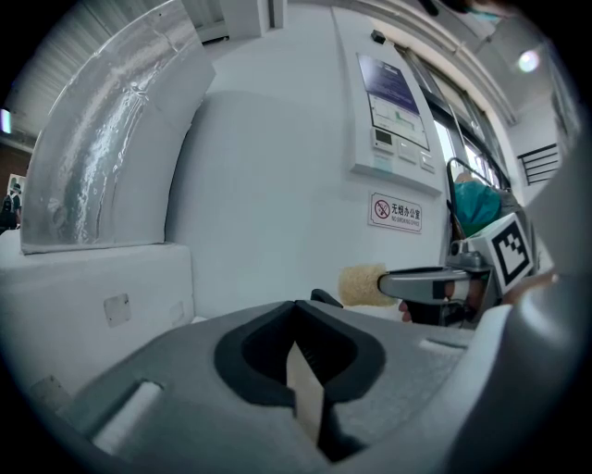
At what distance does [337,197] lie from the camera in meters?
0.422

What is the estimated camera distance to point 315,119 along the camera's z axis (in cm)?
42.0

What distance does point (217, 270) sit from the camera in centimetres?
38.8

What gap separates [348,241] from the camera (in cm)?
42.0

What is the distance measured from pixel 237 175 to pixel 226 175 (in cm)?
3.7

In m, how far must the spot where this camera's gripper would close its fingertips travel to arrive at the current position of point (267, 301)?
0.336

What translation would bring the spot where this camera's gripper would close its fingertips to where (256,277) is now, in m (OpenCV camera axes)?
(-0.120, 0.077, 0.287)

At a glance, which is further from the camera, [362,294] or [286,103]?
[286,103]

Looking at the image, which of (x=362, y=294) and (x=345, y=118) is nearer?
(x=362, y=294)

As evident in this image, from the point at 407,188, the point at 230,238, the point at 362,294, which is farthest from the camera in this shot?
the point at 407,188

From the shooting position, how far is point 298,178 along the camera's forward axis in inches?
16.30

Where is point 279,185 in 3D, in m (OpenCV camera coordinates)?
(-0.044, -0.145, 0.410)

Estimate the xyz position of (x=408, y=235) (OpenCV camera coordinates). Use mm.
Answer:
(424, 8, 435)

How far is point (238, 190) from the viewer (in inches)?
15.73

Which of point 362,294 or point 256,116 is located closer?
point 362,294

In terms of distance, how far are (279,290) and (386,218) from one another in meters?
0.426

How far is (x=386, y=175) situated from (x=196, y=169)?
644mm

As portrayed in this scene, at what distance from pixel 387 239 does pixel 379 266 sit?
0.338 meters

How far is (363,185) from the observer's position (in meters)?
0.430

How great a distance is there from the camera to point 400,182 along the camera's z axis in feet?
1.417

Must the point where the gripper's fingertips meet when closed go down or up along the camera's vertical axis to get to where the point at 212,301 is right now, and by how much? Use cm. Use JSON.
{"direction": "down", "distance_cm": 16.3}

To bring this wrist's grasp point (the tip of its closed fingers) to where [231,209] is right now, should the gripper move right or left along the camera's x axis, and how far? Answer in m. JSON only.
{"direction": "left", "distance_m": 0.196}

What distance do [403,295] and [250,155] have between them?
19.63 inches

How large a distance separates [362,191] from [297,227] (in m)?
0.250

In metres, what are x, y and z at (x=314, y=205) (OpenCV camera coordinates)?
(0.060, -0.086, 0.416)

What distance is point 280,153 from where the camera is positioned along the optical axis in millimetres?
411

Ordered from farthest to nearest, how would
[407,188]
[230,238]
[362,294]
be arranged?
[407,188]
[230,238]
[362,294]
